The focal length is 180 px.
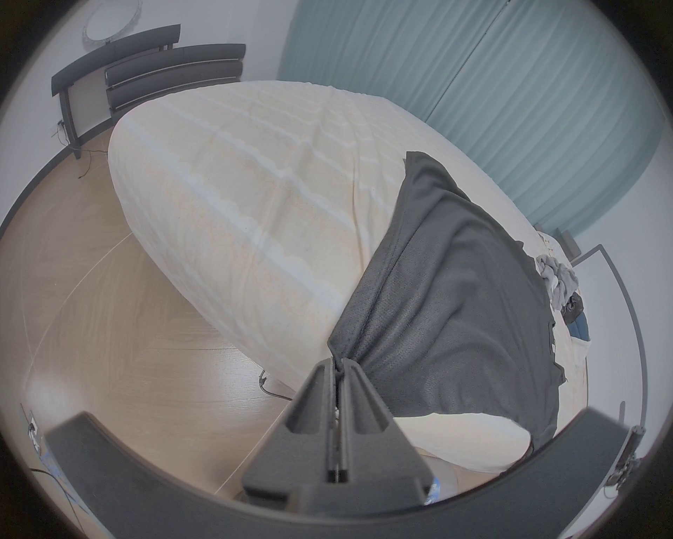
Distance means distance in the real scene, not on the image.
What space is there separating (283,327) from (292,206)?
10.5cm

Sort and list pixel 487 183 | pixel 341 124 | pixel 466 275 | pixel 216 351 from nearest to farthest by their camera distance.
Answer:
pixel 466 275 < pixel 341 124 < pixel 216 351 < pixel 487 183

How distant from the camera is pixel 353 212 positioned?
18.0 cm

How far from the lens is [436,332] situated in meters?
0.139

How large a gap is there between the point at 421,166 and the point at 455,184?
3.68 inches

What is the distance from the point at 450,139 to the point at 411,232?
63.01 inches

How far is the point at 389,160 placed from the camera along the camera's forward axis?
281mm

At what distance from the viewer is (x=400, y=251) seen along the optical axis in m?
0.160

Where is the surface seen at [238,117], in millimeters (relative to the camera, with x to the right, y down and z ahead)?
(-151, -235, 209)

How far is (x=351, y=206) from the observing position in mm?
184

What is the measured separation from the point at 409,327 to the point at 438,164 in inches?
12.50

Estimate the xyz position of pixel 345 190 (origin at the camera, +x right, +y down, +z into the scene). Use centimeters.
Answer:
(1.1, -8.8, 19.3)

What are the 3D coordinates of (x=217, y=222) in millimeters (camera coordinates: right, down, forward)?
(-97, -38, 131)

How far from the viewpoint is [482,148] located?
1006mm

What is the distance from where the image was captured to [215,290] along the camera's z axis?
5.09 inches

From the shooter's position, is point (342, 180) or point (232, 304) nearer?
point (232, 304)

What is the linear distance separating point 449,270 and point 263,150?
0.257m

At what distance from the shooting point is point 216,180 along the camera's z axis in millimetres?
144

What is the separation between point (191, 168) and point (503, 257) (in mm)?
493

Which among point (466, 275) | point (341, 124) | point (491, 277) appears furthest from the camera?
point (341, 124)

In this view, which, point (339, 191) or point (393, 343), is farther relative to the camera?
point (339, 191)

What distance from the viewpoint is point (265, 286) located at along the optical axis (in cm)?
12.6

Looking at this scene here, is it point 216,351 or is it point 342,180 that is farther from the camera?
point 216,351
